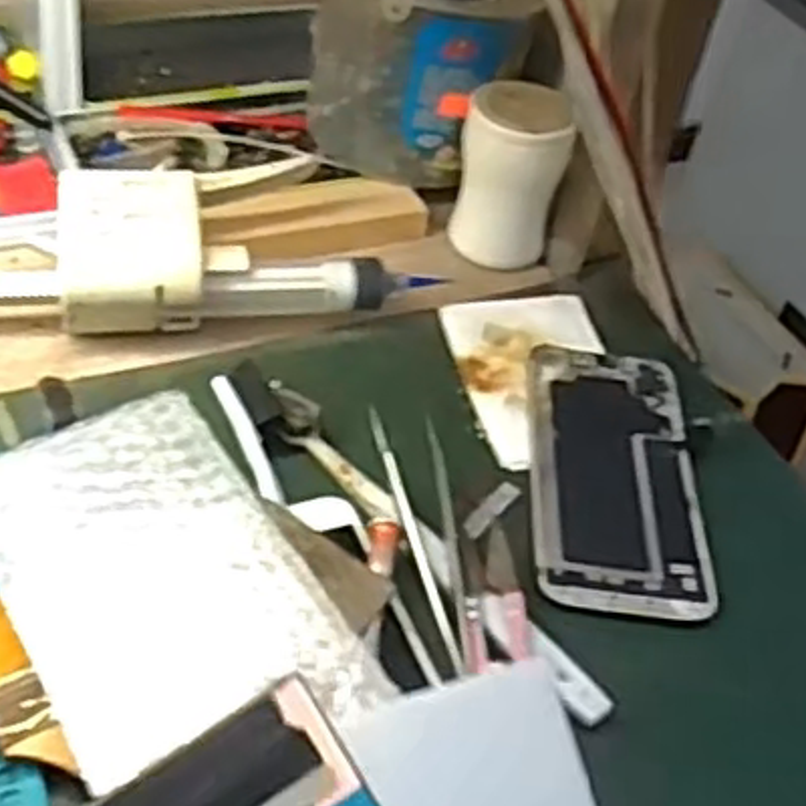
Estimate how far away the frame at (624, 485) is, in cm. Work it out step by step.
Edges: (624, 356), (624, 617)
Physical size: about 11.2 cm
Apparent size = 617 - 356 = 261 px
Focal length: about 1190 px
Depth = focal length * physical size / apparent size = 1190 * 11.2 / 261 = 51.1 cm
